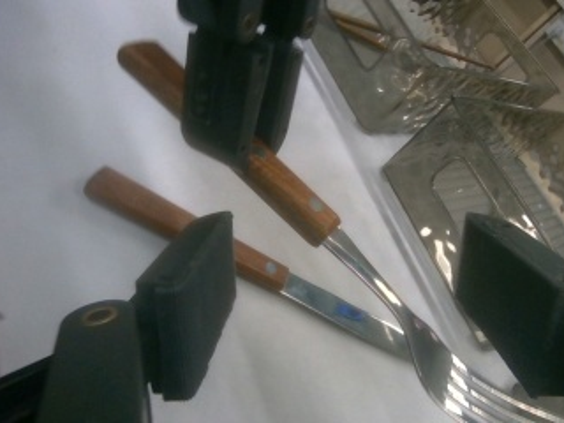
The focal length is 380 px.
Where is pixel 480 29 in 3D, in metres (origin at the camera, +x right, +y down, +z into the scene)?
(0.247, -0.228, 0.457)

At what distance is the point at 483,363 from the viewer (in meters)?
0.236

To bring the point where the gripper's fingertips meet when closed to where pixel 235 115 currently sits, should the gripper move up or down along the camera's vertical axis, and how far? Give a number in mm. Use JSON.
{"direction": "up", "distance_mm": 35}

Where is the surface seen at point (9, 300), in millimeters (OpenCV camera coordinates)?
(-96, 32, 143)

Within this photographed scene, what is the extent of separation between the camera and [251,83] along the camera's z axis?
108mm

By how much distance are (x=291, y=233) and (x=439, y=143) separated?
117 mm

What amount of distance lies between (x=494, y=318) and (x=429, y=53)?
47.0 centimetres

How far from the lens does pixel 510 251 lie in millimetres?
76

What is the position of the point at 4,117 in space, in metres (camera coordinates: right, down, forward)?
(-0.121, -0.041, 0.176)

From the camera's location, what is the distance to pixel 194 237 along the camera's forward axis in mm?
82

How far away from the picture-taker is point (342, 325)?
19.8 cm

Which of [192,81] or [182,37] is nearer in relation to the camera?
[192,81]

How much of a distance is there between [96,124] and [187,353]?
0.163 m

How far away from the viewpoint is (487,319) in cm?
8.4

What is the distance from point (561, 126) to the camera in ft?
1.265

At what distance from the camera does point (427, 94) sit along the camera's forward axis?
0.280 meters

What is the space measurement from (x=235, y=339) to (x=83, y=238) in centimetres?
7.7

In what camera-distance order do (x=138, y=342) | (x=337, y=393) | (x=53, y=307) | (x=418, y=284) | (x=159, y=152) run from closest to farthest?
(x=138, y=342), (x=53, y=307), (x=337, y=393), (x=159, y=152), (x=418, y=284)

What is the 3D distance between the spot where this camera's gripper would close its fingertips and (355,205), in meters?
0.149

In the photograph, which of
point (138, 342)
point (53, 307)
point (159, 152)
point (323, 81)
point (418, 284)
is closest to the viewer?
point (138, 342)

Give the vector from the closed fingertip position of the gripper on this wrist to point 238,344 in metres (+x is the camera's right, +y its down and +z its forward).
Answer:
(-0.036, 0.052, 0.060)

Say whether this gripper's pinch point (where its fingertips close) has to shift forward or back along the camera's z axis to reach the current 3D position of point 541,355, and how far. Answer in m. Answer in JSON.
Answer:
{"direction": "back", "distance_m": 0.044}

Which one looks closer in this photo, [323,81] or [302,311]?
[302,311]

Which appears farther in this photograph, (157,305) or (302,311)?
(302,311)

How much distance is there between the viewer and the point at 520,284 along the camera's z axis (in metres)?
0.072

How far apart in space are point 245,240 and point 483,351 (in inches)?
6.88

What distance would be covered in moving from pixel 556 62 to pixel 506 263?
1869 millimetres
